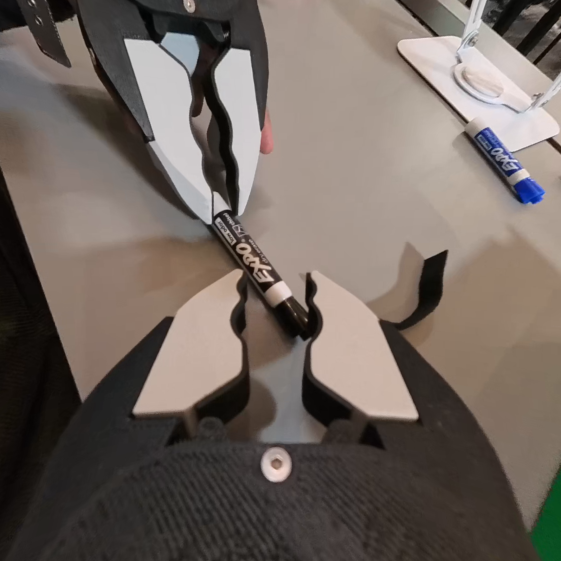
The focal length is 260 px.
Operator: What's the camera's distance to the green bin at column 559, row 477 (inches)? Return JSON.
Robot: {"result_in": 6.5}
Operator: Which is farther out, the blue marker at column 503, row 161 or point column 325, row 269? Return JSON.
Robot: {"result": "blue marker at column 503, row 161"}
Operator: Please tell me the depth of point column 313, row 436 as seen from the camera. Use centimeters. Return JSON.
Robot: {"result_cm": 14.8}
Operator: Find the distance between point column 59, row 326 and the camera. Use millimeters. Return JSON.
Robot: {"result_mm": 143}
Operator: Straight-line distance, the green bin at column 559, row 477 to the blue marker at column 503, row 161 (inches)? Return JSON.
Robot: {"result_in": 11.7}
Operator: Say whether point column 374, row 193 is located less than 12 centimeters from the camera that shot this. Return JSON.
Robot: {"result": false}
